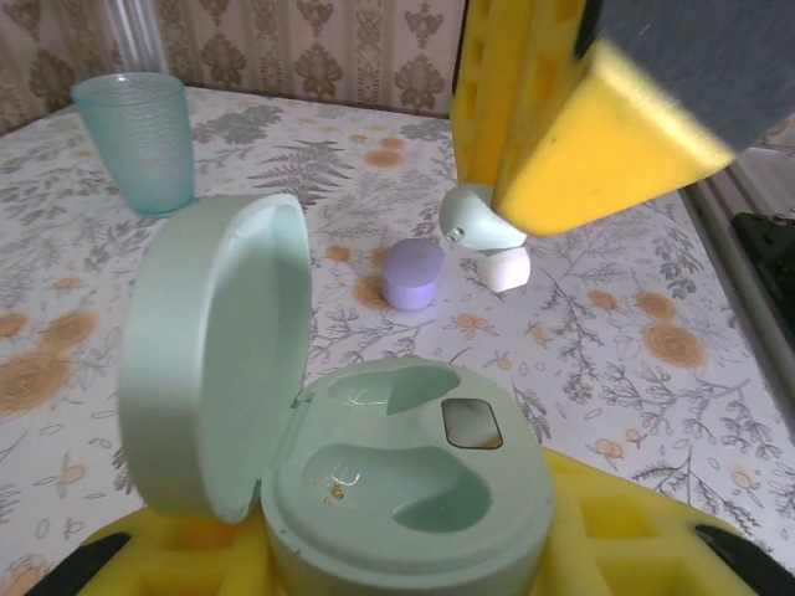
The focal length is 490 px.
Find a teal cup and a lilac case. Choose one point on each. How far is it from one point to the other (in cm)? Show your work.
Teal cup: pixel (134, 137), depth ≈ 35.3 cm
Lilac case: pixel (413, 273), depth ≈ 32.6 cm
Gap in the image plane ≈ 22.8 cm
Depth gap = 35.3 - 32.6 = 2.7 cm
Total distance = √(gap in the image plane² + depth gap²) = √(22.8² + 2.7²) = 23.0 cm
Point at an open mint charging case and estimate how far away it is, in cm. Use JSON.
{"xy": [410, 497], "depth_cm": 6.7}
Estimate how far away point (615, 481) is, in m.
0.073
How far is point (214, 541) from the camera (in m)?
0.061
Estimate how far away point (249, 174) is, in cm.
47.3
